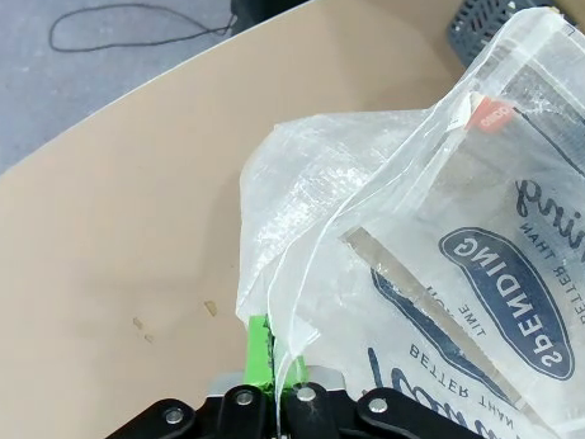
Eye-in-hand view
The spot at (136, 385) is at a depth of 33.5 cm.
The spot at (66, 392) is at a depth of 32.7 cm.
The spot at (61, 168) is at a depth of 35.5 cm.
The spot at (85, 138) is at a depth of 36.1 cm.
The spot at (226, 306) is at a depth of 35.2 cm.
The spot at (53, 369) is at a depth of 32.9 cm.
